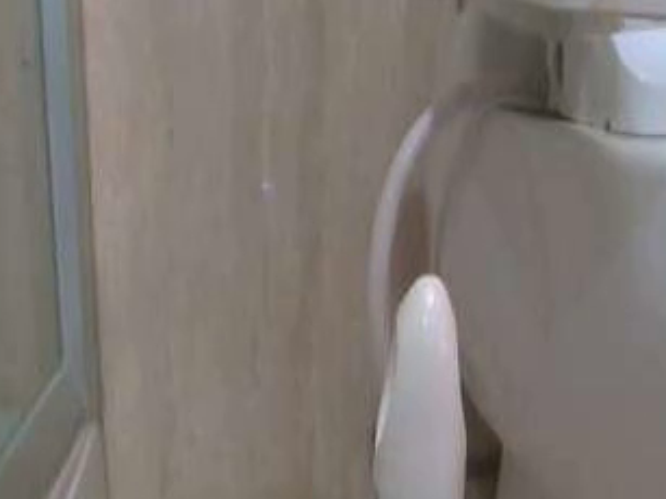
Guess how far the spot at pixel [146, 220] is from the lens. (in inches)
27.6 inches

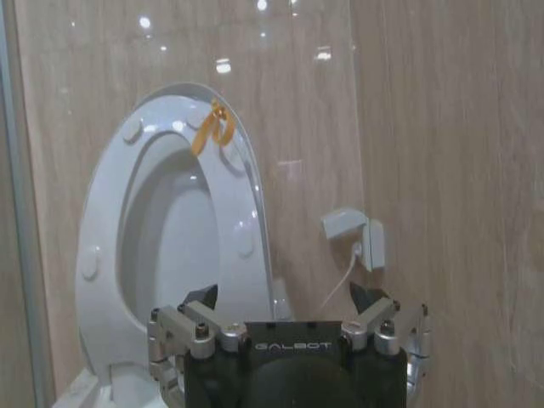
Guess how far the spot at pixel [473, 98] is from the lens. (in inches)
15.1 inches

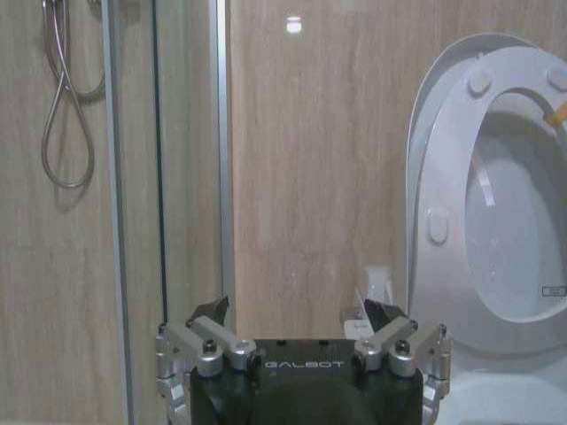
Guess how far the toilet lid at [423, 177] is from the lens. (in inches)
19.8 inches

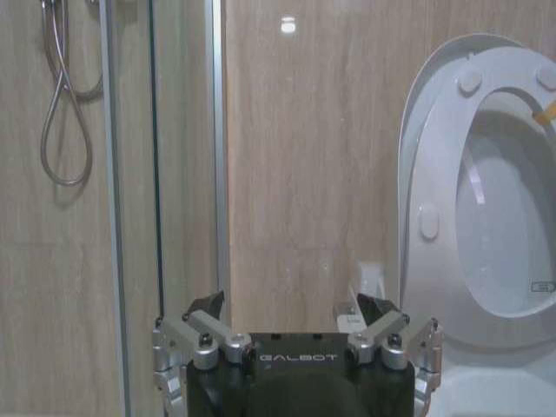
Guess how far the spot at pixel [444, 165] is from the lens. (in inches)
19.7 inches

